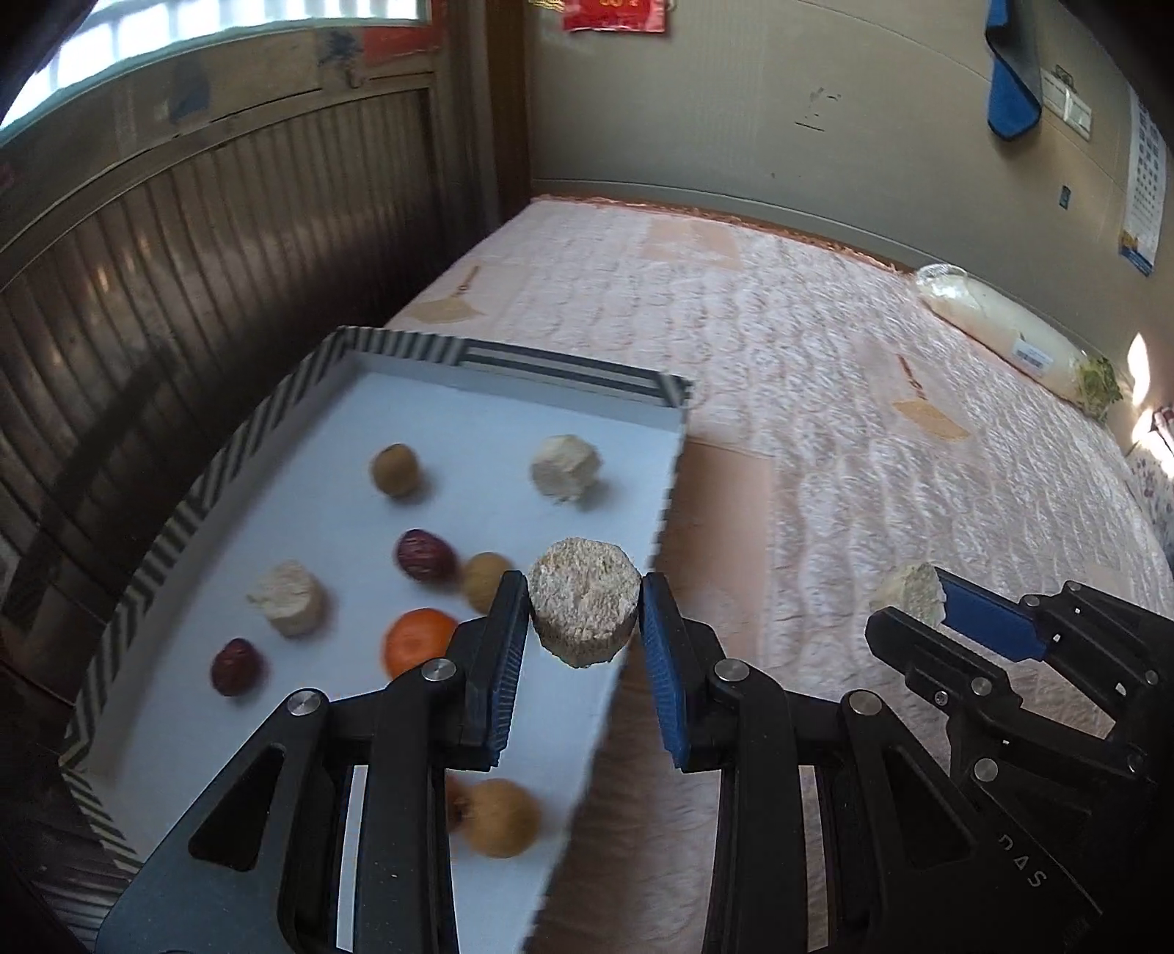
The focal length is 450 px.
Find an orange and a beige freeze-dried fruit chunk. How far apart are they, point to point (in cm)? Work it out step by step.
Orange: at (418, 643), depth ≈ 13.9 cm
Beige freeze-dried fruit chunk: at (583, 611), depth ≈ 10.8 cm
Difference in the image plane ≈ 6.0 cm
Depth difference = 13.9 - 10.8 = 3.1 cm
Straight-line distance = √(difference in the image plane² + depth difference²) = √(6.0² + 3.1²) = 6.8 cm
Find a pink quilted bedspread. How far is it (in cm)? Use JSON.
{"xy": [843, 382], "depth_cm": 28.0}
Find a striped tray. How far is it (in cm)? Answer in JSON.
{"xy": [220, 470], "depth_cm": 18.5}
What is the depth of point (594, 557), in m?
0.119
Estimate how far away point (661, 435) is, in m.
0.237
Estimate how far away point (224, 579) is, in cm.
17.5
